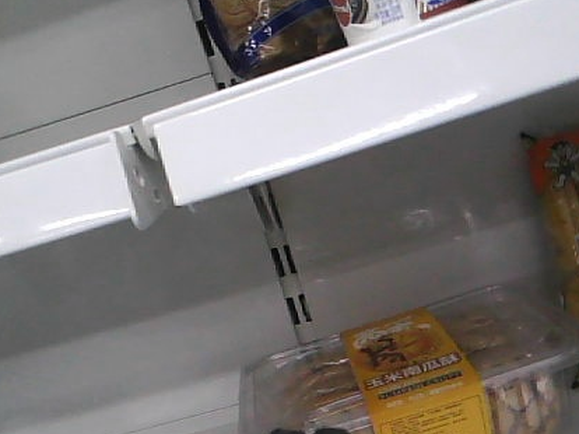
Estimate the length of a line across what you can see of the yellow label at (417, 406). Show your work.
Actual size ~ 7.2 cm
Opposite edges: (372, 421), (481, 386)
Size in the image = sqrt((481 - 372)**2 + (421 - 386)**2) = 114 px
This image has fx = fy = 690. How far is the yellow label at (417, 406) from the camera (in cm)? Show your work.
Depth = focal length * actual size / size in the image = 690 * 7.2 / 114 = 43.6 cm
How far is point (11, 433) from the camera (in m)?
0.700
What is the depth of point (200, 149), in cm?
22.2
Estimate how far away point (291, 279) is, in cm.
63.3
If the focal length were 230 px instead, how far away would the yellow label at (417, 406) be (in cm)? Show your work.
Depth = focal length * actual size / size in the image = 230 * 7.2 / 114 = 14.5 cm
